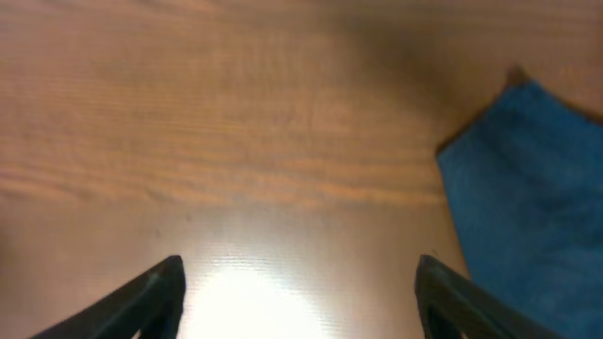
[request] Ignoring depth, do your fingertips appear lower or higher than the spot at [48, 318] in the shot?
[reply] Higher
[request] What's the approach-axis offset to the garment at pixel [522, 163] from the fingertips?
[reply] 224 millimeters
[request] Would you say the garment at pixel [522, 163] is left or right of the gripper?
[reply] Right
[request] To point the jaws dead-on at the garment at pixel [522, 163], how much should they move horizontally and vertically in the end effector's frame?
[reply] 235 millimeters right / 57 millimeters down
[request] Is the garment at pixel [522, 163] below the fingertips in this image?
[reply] No
